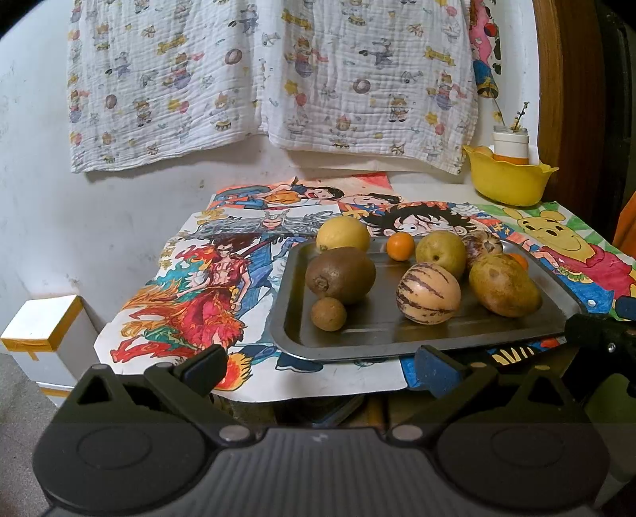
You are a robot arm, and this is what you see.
Dragging the yellow bowl at <510, 181> to the right in the image: away from the centre or toward the centre?
away from the centre
Imagine showing someone this image flipped left-to-right; which object would they see farther right, the green pear or the kiwi?
the kiwi
Turn this picture through a half turn: is the striped pepino melon then on the left or right of it?
left
Which direction word would mislead someone about where the mango is relative to the small orange at <400, 247>, left or right?
left
Moving straight at a fixed speed, which of the striped pepino melon or the small orange at <400, 247> would take the camera fewer seconds to touch?
the striped pepino melon
Suppose the mango is to be moved into the kiwi's column of the photo. Is the needed shift toward the left?
yes
